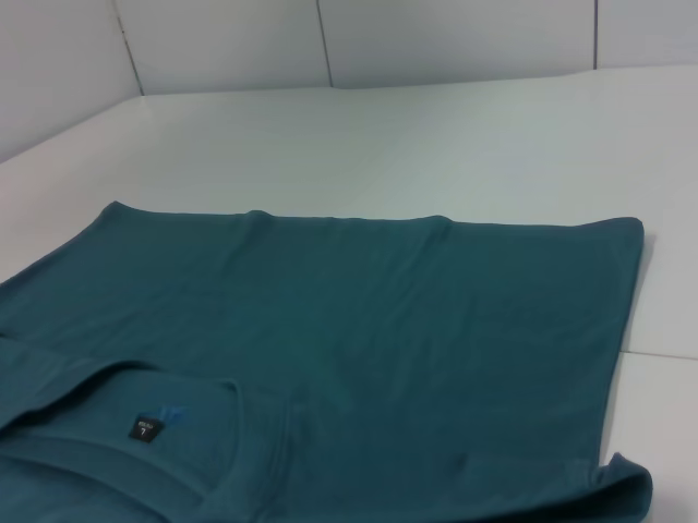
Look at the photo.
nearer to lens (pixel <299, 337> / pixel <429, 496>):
Pixel <429, 496>
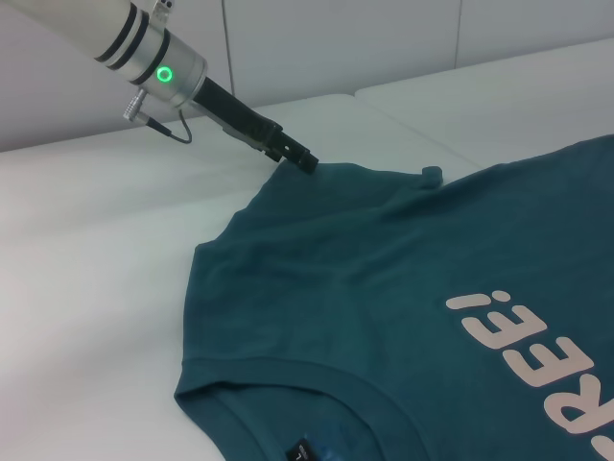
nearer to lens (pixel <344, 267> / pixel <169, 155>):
Pixel <344, 267>
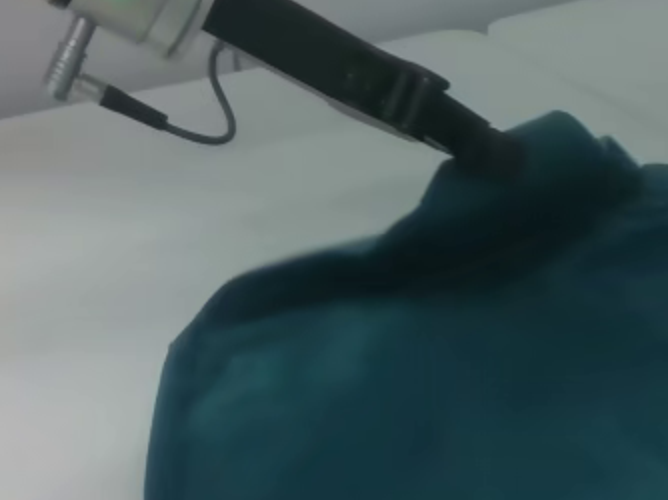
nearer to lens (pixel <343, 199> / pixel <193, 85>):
Pixel <343, 199>
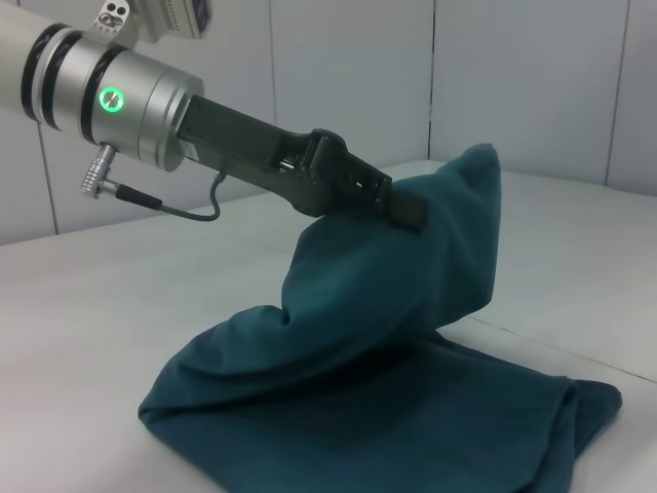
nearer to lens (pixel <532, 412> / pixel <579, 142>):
Pixel <532, 412>
